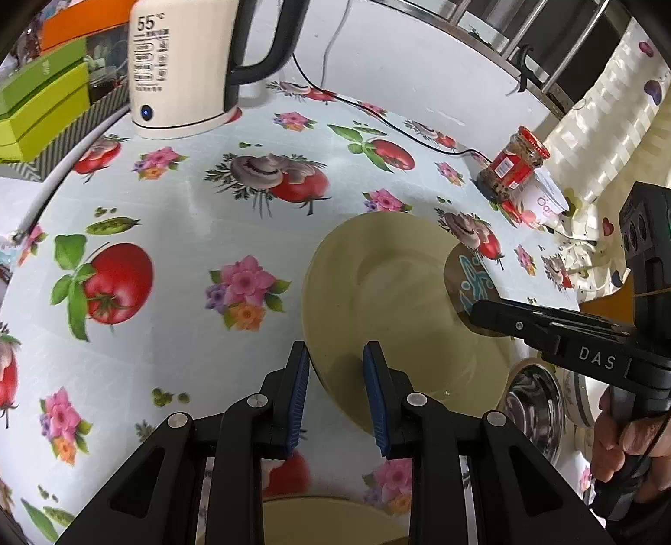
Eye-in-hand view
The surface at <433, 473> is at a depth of 4.6 cm.
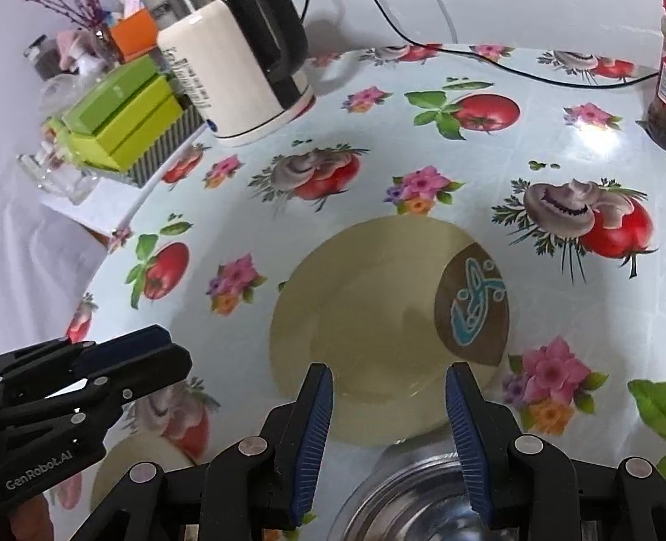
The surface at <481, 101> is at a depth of 32.5 cm.
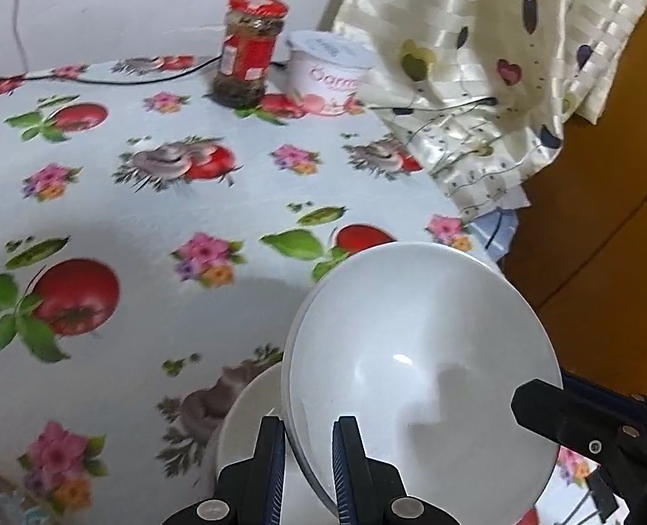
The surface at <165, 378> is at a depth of 23.6 cm.
